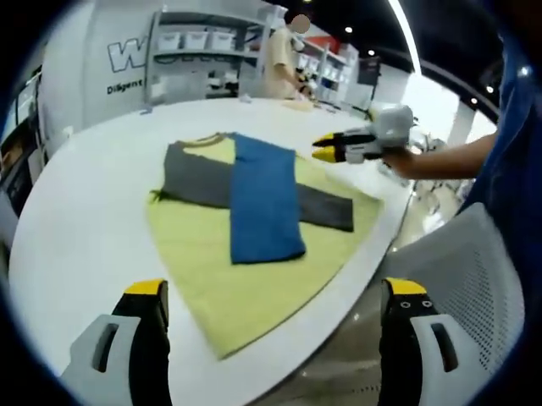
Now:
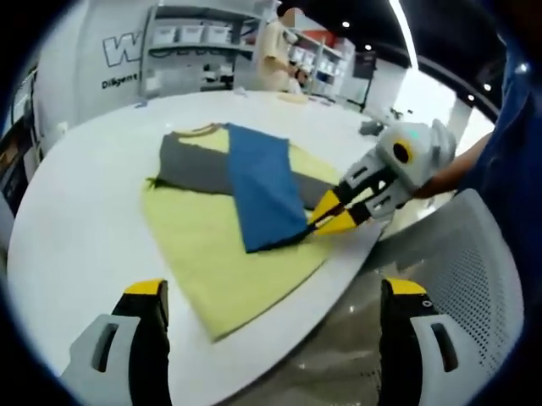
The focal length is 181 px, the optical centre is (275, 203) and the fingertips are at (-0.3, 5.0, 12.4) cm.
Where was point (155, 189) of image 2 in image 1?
[159, 201]
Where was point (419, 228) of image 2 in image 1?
[426, 244]
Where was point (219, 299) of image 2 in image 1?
[225, 316]
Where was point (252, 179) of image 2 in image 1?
[256, 191]
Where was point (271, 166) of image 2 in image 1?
[276, 177]
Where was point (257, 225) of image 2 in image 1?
[262, 239]
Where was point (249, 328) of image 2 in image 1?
[256, 346]
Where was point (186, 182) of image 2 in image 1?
[190, 194]
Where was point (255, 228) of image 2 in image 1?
[260, 243]
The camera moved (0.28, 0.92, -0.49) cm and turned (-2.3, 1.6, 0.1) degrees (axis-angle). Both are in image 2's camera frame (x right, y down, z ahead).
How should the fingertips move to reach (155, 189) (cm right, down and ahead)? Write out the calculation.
In image 1: (159, 201)
Lens distortion: too large to triangulate
Depth by eye ≈ 23.5 cm
Right of the camera ≈ -18.5 cm
Down from the camera ≈ -2.2 cm
Offset = (right, down, depth) - fingertips = (-18.5, -2.2, 23.5) - (-0.3, 5.0, 12.4) = (-18.2, -7.2, 11.1) cm
Would closing now pinch that exact spot? no
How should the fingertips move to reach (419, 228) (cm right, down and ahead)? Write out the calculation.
In image 1: (426, 244)
Lens distortion: too large to triangulate
Depth by eye ≈ 19.2 cm
Right of the camera ≈ 20.3 cm
Down from the camera ≈ 3.6 cm
Offset = (right, down, depth) - fingertips = (20.3, 3.6, 19.2) - (-0.3, 5.0, 12.4) = (20.6, -1.4, 6.8) cm
Would closing now pinch that exact spot? no
